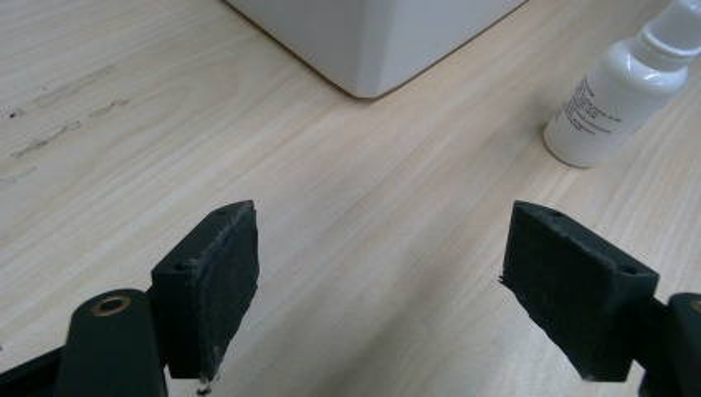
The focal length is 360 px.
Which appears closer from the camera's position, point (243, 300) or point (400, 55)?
point (243, 300)

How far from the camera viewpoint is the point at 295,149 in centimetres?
16.9

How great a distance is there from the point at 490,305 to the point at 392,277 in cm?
3.9

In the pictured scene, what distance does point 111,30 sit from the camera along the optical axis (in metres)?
0.201

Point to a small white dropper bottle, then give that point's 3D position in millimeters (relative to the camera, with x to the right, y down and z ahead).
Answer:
(615, 91), at (105, -43, 141)

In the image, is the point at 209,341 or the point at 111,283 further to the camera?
the point at 111,283

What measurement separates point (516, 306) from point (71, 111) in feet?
0.712

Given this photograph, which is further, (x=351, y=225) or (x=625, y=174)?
(x=625, y=174)

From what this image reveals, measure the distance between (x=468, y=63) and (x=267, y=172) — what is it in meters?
0.136

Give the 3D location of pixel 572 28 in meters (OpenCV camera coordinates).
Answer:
(0.150, -0.115, 0.240)

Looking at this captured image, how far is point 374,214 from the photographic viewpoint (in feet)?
0.507

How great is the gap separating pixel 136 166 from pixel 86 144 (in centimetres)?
2.7

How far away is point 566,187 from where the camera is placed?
171mm

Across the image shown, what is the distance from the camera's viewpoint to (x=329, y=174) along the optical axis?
0.163 m

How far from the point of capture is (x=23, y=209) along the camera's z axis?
0.468 ft

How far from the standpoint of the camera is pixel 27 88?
0.573 feet

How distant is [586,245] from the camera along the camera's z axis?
0.073 m

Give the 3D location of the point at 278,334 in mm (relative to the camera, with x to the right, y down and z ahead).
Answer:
(-26, 48, 127)
